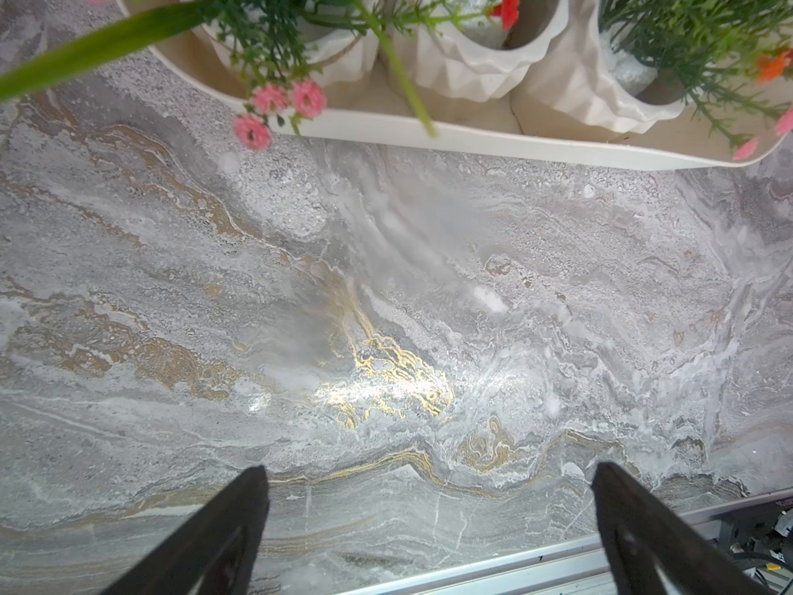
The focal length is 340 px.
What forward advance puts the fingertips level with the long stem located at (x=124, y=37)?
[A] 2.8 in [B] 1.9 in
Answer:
B
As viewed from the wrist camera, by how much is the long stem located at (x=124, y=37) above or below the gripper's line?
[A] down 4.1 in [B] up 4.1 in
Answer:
B
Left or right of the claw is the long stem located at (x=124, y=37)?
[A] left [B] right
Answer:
A
